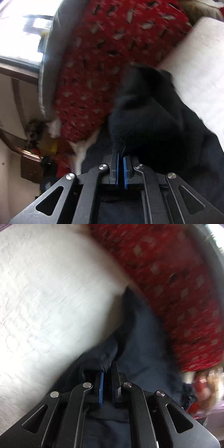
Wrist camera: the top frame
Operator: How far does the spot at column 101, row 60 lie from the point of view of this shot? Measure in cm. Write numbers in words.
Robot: thirty-three centimetres
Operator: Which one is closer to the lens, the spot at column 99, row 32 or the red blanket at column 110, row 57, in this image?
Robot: the spot at column 99, row 32
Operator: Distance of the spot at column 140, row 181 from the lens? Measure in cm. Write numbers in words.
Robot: six centimetres
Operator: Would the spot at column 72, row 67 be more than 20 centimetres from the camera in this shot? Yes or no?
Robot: yes
